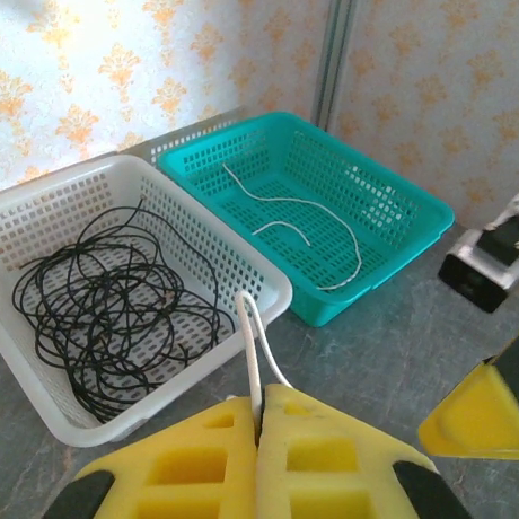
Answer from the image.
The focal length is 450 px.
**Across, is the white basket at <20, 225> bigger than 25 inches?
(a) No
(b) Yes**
a

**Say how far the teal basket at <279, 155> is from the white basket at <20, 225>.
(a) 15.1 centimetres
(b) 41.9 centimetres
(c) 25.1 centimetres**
b

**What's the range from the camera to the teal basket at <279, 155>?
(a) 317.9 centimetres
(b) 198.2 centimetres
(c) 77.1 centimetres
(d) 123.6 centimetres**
c

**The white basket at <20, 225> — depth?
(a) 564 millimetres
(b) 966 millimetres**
a

